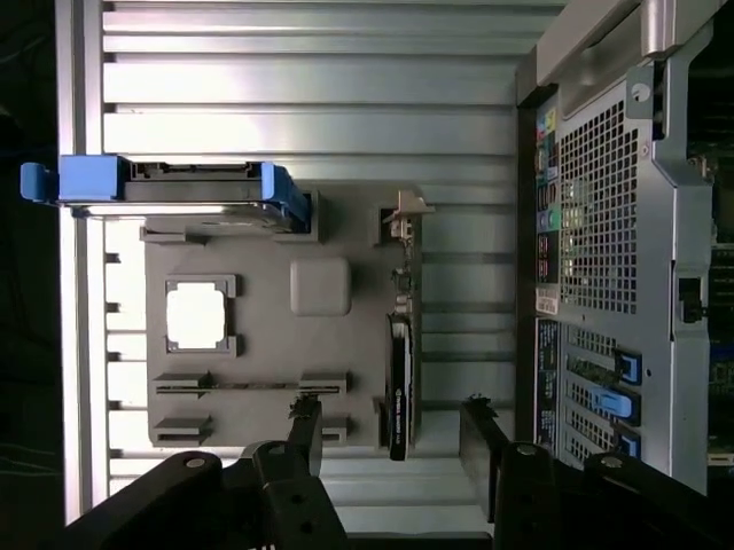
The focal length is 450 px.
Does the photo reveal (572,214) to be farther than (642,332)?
Yes

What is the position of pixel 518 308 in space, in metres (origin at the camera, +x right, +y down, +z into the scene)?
(0.118, 0.022, 0.348)

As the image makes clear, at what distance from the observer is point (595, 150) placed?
0.26 m

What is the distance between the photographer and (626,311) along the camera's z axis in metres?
0.23

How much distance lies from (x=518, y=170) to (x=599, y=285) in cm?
12.4

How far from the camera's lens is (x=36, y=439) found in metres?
1.24

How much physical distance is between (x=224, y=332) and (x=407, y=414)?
0.15m

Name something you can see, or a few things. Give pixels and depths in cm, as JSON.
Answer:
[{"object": "gpu", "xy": [398, 345], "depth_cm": 28.6}]

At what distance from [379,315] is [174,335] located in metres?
0.16

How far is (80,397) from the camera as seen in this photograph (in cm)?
36.5

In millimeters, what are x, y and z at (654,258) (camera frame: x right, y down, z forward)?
(133, -10, 207)

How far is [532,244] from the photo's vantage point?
346mm

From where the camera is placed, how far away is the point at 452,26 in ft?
1.17

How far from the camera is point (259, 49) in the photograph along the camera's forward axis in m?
0.36

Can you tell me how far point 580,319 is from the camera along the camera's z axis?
0.28 meters

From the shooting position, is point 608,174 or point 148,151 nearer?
point 608,174

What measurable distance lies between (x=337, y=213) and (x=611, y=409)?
0.23 m
